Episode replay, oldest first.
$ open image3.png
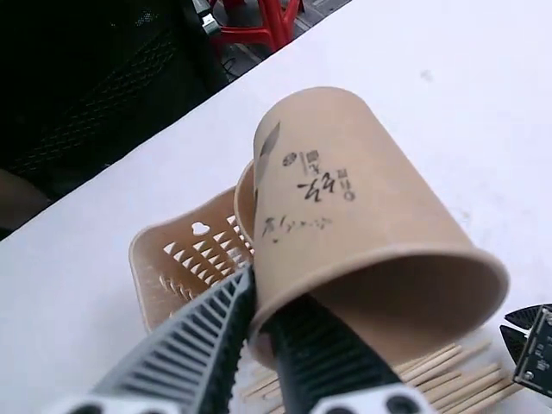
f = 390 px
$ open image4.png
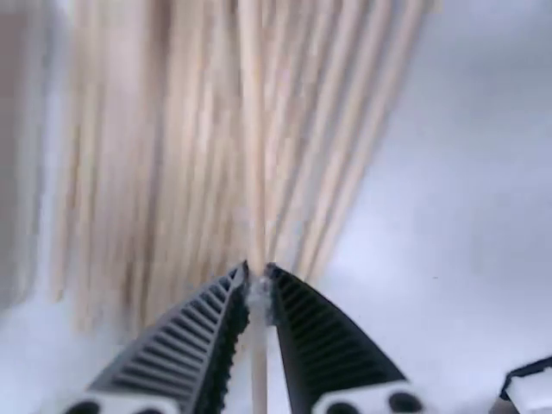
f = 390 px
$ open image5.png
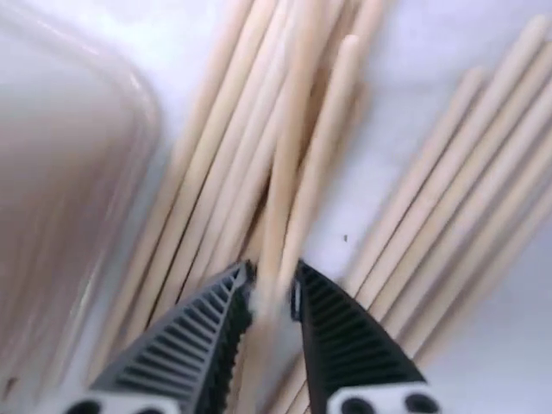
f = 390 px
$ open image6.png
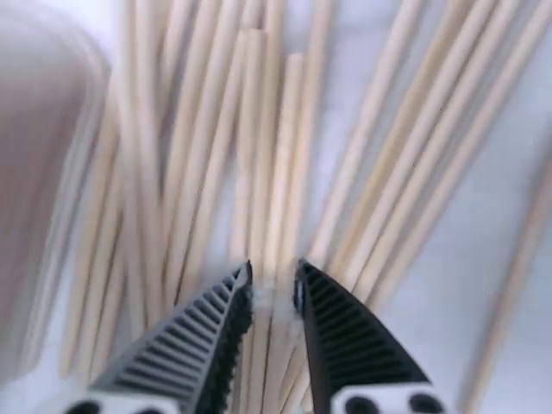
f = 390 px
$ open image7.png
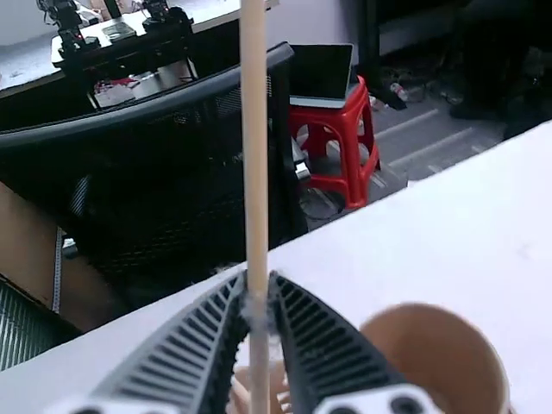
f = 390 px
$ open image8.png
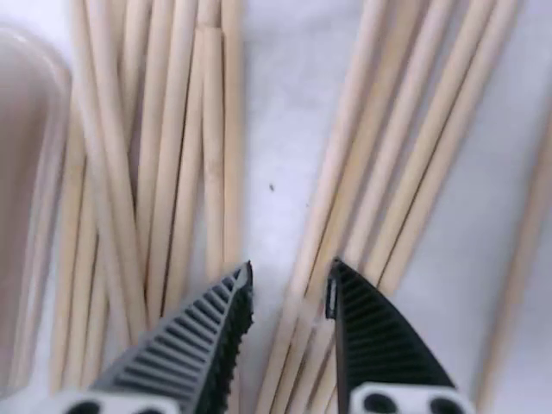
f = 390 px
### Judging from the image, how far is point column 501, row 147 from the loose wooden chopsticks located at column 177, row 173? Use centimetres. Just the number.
10

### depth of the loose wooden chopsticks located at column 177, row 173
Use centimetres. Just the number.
12

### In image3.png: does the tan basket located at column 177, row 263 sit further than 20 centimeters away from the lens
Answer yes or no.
Yes

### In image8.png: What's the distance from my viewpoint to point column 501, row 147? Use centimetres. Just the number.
11

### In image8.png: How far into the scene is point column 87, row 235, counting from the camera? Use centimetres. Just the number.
13

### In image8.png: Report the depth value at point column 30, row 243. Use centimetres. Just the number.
14

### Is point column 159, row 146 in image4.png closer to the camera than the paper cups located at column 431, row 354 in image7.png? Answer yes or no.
Yes

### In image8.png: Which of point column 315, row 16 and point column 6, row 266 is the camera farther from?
point column 6, row 266

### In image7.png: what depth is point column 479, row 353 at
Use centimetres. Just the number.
20

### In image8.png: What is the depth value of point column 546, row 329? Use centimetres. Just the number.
13

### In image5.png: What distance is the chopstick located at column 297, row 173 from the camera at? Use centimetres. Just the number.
11

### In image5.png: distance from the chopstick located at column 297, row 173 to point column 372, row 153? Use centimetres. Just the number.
2

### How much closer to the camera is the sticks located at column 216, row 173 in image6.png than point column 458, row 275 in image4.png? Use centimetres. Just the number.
3

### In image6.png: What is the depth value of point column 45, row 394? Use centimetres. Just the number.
17

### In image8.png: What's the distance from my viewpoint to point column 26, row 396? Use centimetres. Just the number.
16

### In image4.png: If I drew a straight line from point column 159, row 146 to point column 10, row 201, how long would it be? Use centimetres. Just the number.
6

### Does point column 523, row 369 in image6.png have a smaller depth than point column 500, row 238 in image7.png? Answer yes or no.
Yes

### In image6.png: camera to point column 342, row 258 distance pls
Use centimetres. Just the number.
14

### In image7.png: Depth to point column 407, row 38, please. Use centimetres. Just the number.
222

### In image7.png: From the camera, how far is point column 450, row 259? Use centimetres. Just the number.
44

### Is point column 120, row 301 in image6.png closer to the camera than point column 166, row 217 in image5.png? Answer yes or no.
No

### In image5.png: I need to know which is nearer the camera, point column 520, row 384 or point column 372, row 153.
point column 372, row 153

